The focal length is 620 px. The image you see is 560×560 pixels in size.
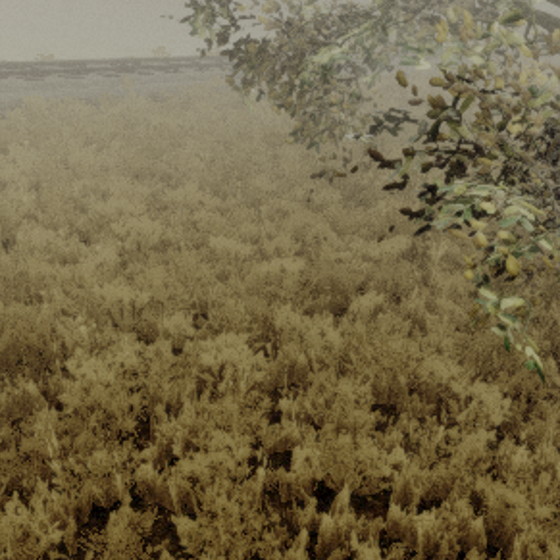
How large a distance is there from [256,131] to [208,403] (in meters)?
11.2

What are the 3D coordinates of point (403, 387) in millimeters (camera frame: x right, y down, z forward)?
(1207, 1067, 5855)

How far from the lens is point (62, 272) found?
737cm

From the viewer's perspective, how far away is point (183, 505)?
4.65m

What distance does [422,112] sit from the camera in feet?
61.7

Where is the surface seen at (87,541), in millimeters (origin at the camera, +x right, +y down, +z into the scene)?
(-1399, 1927, 4412)

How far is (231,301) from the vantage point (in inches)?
256

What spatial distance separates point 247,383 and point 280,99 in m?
6.34

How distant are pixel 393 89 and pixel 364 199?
12227 millimetres

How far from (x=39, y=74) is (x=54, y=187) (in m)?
9.50

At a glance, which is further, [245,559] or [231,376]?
[231,376]

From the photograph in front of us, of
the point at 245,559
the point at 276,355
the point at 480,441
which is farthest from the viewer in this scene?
the point at 276,355

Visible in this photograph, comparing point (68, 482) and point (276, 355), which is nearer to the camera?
point (68, 482)

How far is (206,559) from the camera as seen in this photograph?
395 centimetres

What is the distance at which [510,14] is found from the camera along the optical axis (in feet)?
19.2

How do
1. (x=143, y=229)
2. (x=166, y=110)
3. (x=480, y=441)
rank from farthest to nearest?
(x=166, y=110) → (x=143, y=229) → (x=480, y=441)

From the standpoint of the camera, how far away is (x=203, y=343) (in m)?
6.13

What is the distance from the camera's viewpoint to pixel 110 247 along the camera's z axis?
8636 millimetres

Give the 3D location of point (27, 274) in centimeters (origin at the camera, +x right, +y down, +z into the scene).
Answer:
(-286, -3, 725)

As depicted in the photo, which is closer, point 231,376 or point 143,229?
point 231,376

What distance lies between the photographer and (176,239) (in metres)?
9.28

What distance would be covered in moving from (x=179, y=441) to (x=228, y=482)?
70 cm
